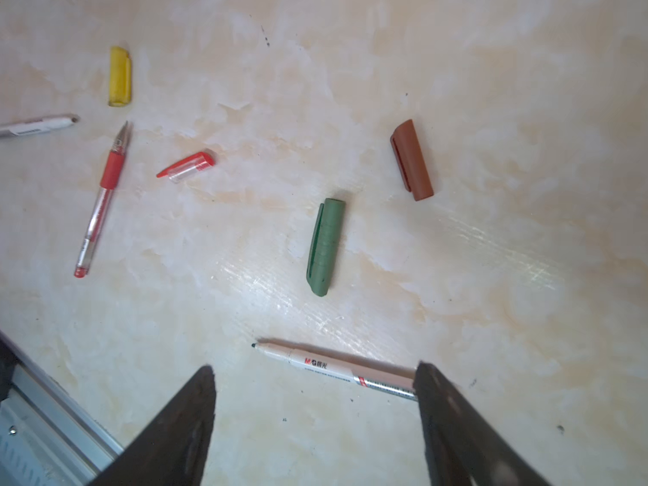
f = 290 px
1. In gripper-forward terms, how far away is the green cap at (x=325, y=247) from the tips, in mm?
91 millimeters
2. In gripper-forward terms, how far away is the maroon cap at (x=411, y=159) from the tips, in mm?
100 millimeters
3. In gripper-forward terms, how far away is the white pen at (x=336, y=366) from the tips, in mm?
65 millimeters
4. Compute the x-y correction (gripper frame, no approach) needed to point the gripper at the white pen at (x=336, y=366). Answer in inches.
right 0.6 inches, down 3.0 inches
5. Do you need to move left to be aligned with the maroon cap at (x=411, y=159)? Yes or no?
no
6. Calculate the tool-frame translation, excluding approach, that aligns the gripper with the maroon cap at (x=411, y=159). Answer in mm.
right 55 millimeters, up 43 millimeters
